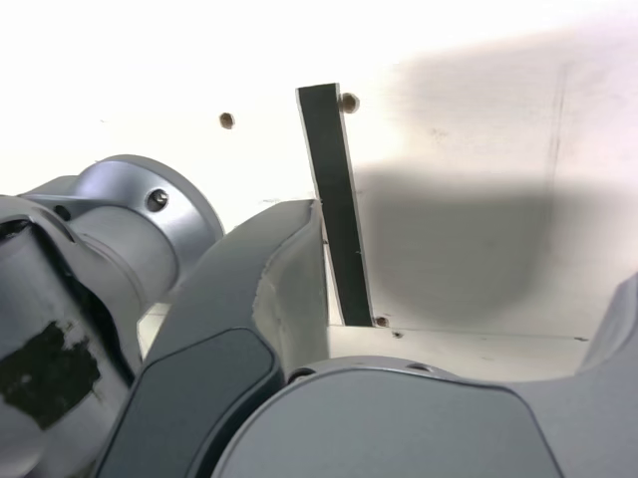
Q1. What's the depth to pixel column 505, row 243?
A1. 0.20 meters

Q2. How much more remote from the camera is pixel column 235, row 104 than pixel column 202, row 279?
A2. 0.11 meters

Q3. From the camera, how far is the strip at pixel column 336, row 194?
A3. 0.21 meters

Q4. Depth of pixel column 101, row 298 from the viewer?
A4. 0.18 meters

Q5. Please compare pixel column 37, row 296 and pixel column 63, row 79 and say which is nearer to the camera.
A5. pixel column 37, row 296

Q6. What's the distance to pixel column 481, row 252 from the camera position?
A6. 0.20 meters

